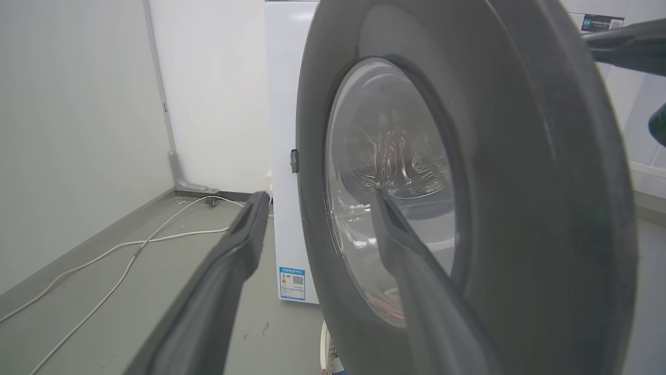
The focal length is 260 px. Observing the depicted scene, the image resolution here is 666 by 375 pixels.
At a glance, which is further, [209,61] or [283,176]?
[209,61]

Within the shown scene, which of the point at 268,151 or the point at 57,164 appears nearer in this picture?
the point at 57,164

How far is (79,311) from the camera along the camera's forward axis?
0.686 m

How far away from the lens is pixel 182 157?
1.213 meters

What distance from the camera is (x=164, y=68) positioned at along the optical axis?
1023 mm

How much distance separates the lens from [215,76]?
101.6cm

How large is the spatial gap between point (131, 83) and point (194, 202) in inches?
23.35

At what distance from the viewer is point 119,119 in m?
0.890

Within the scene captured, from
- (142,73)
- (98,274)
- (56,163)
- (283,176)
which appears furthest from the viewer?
(142,73)

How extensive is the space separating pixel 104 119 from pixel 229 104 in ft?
1.401

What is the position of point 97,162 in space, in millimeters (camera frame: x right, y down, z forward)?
(-793, -63, 837)

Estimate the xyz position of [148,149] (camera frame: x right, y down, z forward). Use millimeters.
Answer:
(-762, -129, 1044)

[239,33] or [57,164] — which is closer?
[57,164]

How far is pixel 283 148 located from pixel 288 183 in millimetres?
80

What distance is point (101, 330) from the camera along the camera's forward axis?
638 millimetres

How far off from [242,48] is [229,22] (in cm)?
9.3

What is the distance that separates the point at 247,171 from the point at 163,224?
42.0cm

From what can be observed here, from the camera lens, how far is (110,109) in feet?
2.792

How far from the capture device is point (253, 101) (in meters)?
1.048

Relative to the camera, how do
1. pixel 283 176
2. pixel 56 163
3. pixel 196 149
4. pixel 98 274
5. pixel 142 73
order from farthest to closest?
pixel 196 149
pixel 142 73
pixel 98 274
pixel 56 163
pixel 283 176

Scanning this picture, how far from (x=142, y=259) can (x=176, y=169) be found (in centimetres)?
47.7

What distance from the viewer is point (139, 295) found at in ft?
2.458

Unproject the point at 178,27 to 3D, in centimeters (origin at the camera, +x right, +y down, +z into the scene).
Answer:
(-58.1, -58.5, 94.4)
